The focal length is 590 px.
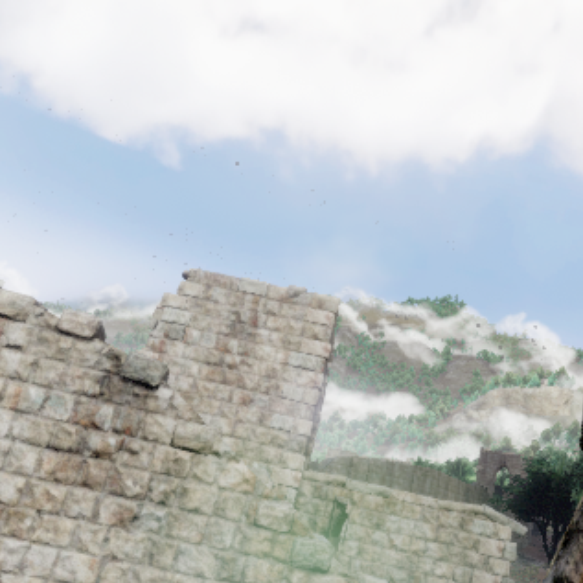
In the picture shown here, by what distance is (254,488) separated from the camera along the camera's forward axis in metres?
9.94

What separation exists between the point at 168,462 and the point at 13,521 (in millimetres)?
2467

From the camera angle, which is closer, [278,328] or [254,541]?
[254,541]

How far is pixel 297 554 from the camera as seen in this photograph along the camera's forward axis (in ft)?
31.5

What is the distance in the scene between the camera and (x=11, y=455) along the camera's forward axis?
9.69 meters

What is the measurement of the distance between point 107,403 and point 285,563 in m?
4.04

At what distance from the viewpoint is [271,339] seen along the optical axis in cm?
1552

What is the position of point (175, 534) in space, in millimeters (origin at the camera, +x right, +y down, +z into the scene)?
(-1874, 4032, 9577)

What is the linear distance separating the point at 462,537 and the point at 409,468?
2692 cm

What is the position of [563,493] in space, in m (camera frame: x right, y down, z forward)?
(24.10, 18.00, 48.99)

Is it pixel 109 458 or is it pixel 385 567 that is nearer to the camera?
pixel 109 458

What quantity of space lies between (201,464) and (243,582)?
2.05 meters

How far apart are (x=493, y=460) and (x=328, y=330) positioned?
2312 inches

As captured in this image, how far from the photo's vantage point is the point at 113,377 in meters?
10.2

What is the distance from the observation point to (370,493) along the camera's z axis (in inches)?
598

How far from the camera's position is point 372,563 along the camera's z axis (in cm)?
1465

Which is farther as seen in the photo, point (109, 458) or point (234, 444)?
point (234, 444)

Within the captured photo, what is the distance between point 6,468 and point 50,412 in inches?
41.5

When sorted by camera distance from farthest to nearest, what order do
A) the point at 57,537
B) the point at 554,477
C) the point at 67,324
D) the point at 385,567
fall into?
1. the point at 554,477
2. the point at 385,567
3. the point at 67,324
4. the point at 57,537

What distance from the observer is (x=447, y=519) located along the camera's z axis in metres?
14.9

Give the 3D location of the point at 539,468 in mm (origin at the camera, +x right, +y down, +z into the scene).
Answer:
(22916, 16392, 51376)

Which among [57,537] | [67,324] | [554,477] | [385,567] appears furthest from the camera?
[554,477]

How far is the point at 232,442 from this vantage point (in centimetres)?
1473
